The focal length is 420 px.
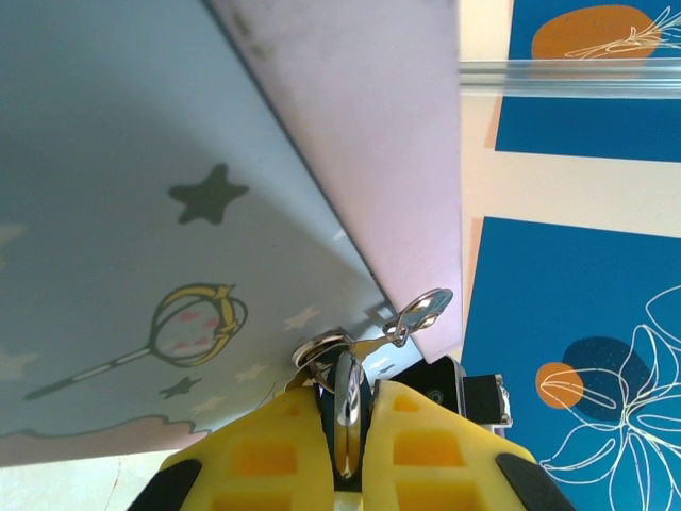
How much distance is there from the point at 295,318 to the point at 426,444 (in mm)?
31

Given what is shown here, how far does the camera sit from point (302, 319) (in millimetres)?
75

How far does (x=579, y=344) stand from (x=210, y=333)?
0.631m

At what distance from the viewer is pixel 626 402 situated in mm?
546

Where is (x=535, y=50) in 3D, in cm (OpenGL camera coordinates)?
(29.2, 30.6, -62.2)

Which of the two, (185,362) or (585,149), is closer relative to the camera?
(185,362)

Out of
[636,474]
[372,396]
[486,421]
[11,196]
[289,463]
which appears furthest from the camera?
[636,474]

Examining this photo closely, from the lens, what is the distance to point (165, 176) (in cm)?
4.0

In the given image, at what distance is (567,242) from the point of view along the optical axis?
61.0cm

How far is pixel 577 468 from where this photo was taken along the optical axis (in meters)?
0.546

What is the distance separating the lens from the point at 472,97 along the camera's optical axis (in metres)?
0.700

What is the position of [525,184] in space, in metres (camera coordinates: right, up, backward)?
(0.285, 0.109, -0.646)

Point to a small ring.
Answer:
[421, 310]

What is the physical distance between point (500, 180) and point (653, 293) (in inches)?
10.27

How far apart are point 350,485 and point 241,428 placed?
0.022 metres

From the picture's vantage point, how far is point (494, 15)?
0.568m

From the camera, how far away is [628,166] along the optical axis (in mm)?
608

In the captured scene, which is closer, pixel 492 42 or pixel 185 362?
pixel 185 362
